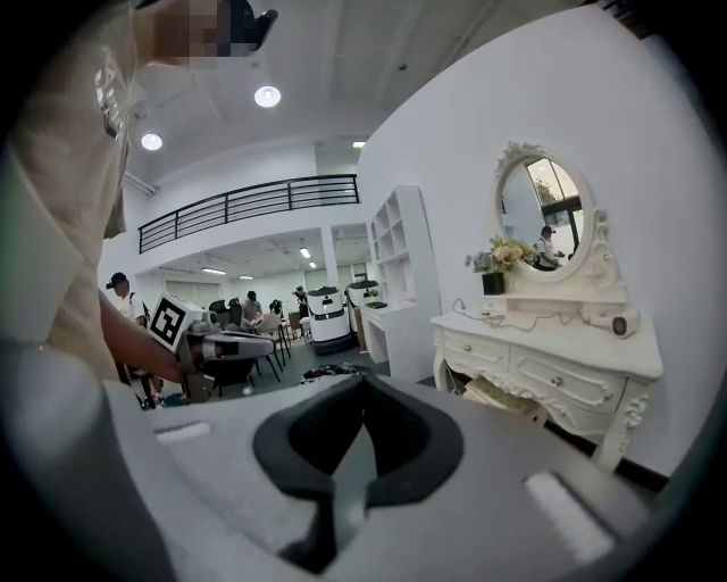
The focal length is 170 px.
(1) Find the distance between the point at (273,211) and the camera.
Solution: About 3.31m.
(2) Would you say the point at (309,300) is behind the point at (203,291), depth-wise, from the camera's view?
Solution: No.
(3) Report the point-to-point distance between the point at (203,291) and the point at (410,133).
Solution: About 7.36m.
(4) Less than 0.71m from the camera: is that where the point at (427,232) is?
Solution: No.
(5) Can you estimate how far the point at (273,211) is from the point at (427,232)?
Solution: About 3.33m.
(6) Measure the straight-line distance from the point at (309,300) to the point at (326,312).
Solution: About 0.34m.
